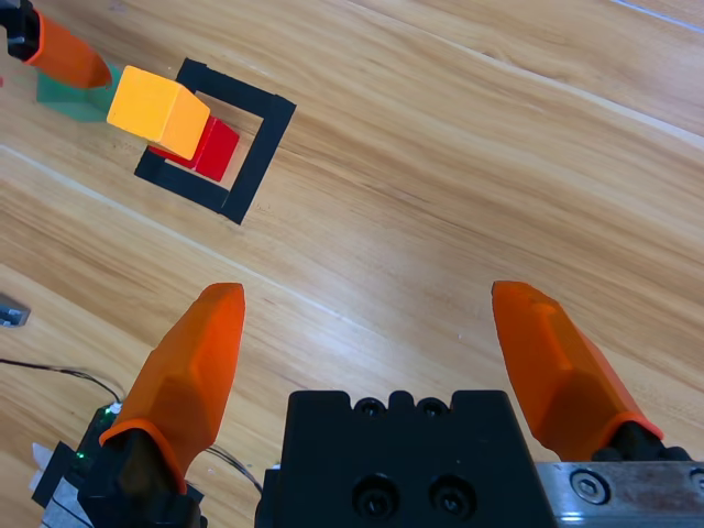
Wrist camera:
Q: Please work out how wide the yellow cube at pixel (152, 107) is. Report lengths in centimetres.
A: 3.8 centimetres or so.
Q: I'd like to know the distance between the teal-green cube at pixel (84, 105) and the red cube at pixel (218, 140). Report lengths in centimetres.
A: Close to 10.7 centimetres.
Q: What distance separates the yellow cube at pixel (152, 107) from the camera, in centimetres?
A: About 26.0 centimetres.
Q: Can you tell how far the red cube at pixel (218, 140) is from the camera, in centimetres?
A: It's roughly 31.0 centimetres from the lens.
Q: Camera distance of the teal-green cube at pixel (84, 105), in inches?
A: Close to 12.5 inches.
